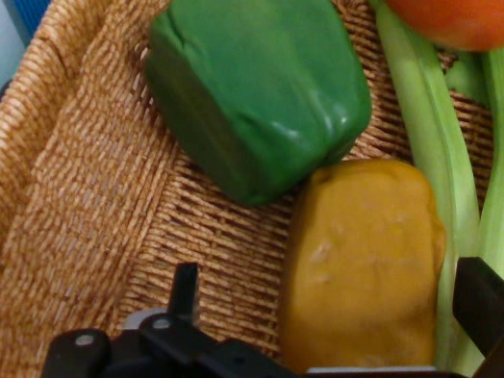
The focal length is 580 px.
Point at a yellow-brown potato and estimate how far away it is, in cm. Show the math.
Position in the image: (365, 261)
Edge pixels: (284, 260), (440, 273)
Size in pixels = sqrt((440 - 284)**2 + (273 - 260)**2) = 157 px
Actual size ~ 5.0 cm
Distance from the camera = focal length * actual size / size in pixels = 580 * 5.0 / 157 = 18.5 cm
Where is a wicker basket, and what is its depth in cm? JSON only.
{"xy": [67, 194], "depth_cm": 21.3}
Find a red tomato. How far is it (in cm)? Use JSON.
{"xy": [466, 5], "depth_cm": 21.4}
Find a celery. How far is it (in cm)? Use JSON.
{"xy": [441, 145], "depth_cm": 23.9}
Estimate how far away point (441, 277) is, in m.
0.211
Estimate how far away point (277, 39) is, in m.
0.198
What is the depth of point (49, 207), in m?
0.203
